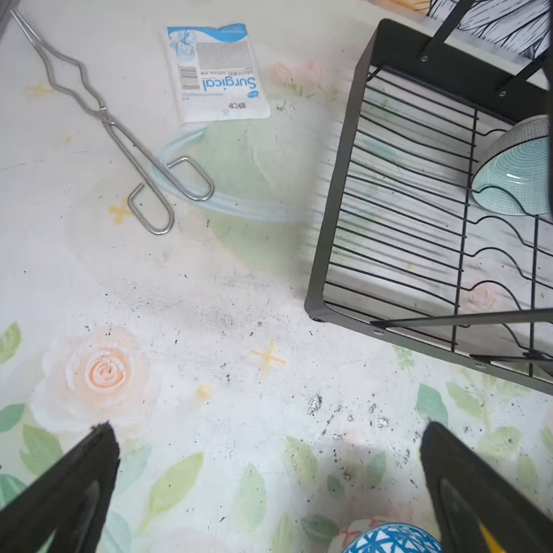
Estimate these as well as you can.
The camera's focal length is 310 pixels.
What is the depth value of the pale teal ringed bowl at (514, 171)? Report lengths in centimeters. 33.9
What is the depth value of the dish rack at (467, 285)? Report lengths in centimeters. 34.3
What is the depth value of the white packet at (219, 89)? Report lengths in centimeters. 32.5
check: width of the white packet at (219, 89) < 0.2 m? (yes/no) Yes
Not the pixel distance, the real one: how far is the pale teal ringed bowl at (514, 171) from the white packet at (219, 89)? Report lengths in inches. 12.9
